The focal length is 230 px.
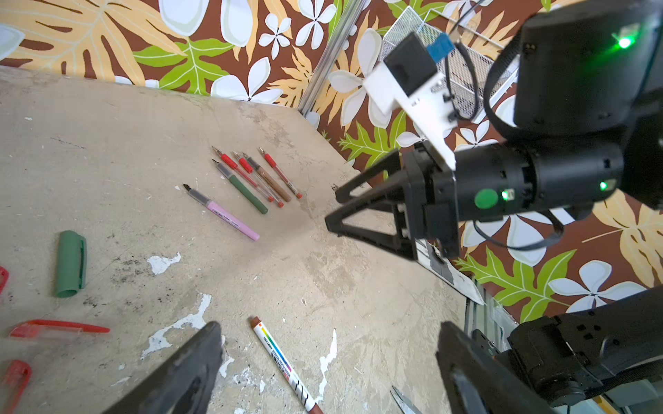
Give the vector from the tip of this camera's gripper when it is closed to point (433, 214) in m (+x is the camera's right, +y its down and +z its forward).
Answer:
(0.072, -0.044, 0.068)

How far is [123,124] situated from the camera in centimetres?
33.8

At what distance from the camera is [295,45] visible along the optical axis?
0.64 m

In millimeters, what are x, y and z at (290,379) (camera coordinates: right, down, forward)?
(-41, 168, 238)

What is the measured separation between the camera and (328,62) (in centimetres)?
73.8

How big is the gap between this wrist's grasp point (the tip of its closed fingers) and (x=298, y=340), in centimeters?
20.7

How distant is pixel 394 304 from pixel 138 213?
15.45 inches

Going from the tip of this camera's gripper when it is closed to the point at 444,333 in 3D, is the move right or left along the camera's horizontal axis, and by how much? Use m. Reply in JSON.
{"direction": "right", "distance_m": 0.045}

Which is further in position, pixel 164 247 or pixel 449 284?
pixel 449 284

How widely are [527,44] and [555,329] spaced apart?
0.37 metres

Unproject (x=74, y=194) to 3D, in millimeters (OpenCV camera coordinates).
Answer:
(-268, -10, 243)

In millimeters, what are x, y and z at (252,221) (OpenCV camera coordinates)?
(-117, 24, 350)

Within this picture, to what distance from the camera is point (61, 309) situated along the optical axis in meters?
0.18

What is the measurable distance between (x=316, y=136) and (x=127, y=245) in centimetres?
54.6

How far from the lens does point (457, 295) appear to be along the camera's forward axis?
0.55m

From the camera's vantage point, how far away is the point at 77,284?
19.2 cm

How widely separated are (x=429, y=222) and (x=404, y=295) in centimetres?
31.6

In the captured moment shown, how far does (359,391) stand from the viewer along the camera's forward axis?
0.27 meters

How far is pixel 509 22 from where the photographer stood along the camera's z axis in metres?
0.50

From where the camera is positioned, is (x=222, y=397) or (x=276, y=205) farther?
(x=276, y=205)

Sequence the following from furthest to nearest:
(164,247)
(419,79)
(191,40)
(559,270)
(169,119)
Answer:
(559,270)
(191,40)
(169,119)
(164,247)
(419,79)

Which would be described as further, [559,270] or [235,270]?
[559,270]

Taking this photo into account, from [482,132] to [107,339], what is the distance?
0.72m

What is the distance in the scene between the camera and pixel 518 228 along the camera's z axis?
570 mm

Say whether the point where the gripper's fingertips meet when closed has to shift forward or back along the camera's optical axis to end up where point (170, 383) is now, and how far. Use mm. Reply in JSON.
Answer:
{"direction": "back", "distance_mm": 30}

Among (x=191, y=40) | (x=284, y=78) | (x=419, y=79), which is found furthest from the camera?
(x=284, y=78)

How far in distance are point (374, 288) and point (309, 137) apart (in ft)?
1.43
